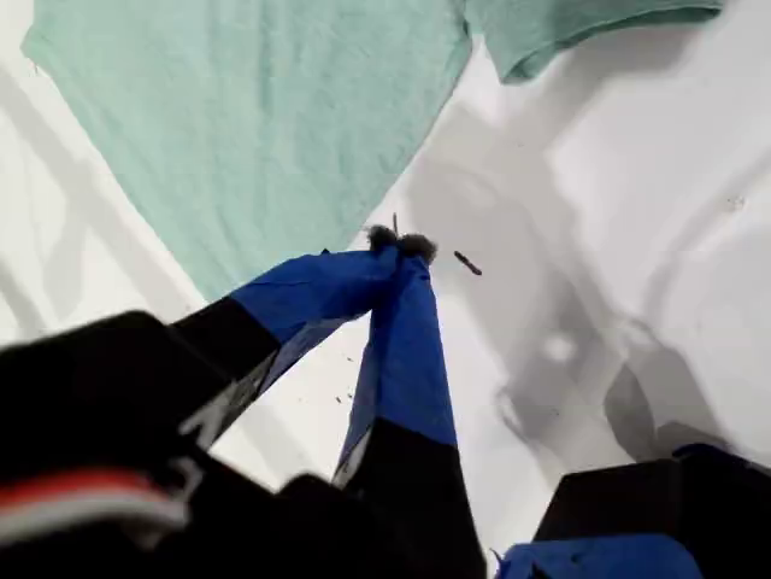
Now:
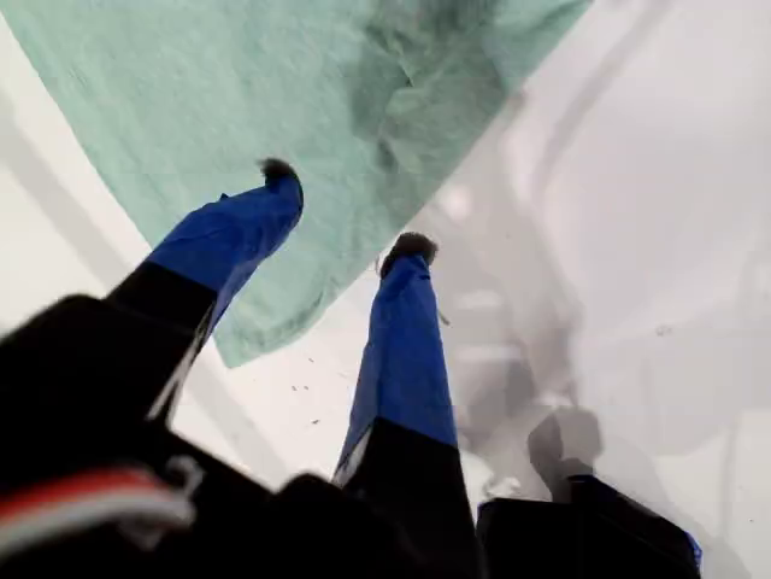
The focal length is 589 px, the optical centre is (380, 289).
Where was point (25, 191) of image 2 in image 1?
[107, 239]
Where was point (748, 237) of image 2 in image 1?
out of view
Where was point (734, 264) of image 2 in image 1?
out of view
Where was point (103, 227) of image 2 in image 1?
[166, 260]
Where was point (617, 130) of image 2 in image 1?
out of view
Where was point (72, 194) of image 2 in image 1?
[142, 233]
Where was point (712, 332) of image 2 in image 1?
out of view
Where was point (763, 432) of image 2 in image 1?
out of view
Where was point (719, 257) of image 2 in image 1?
out of view
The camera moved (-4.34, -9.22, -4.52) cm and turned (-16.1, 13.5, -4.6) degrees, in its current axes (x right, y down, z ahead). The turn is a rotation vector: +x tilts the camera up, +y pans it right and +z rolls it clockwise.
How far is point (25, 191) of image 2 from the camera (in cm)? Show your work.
In image 1: (107, 239)
Lens distortion: small
Without the rotation = (107, 239) rotated by (16.1, -13.5, 4.6) degrees = (-106, 4)
Shift in y = 4 − 191 = -187 px
Pixels from centre = 4 − 289 = -285 px
Depth = (focal length × move down − pixels from centre × move ahead) / shift = (589 × (-9.22) − (-285) × (-4.52)) / (-187) = (-5430.58 − 1288.2) / (-187) = -6718.78 / (-187) = 35.9 cm
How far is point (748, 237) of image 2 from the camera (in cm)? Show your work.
In image 1: out of view, so can't triangulate
Depth ≈ 21.8 cm
